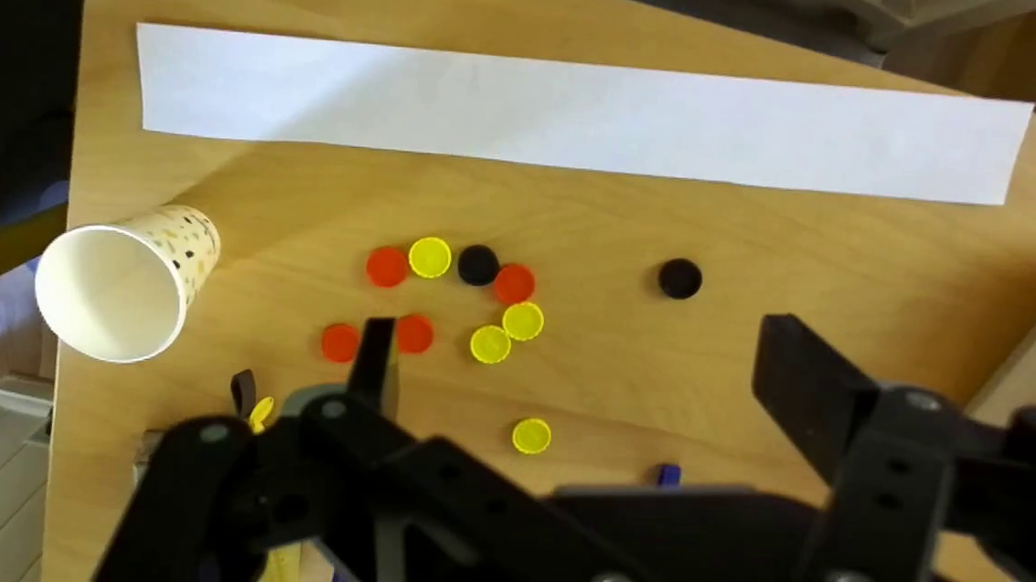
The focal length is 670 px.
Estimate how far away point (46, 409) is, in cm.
132.9
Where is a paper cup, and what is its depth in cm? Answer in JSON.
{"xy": [117, 290], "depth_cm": 45.4}
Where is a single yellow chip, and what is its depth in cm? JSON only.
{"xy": [532, 435], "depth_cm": 56.3}
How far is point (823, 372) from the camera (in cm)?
13.1
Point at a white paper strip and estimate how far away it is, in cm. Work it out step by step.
Position in the image: (579, 111)
Edge pixels: (574, 168), (583, 65)
Size in the image = √((583 − 574)² + (168 − 65)²) = 103 px
Actual size ≈ 7.2 cm
Depth = focal length × actual size ÷ size in the image = 670 × 7.2 ÷ 103 = 46.8 cm
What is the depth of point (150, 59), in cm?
46.8
